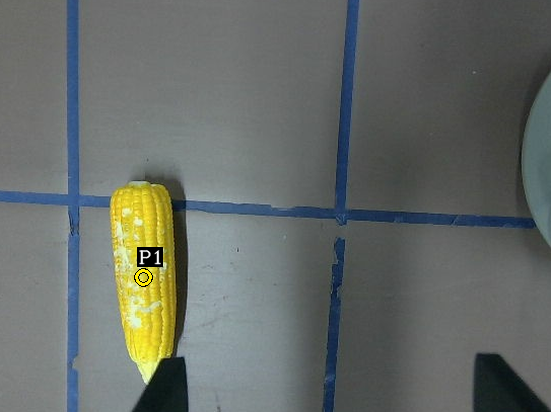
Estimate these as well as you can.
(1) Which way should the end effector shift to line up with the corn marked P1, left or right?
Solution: Left.
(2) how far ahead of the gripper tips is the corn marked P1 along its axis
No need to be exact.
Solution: 22 cm.
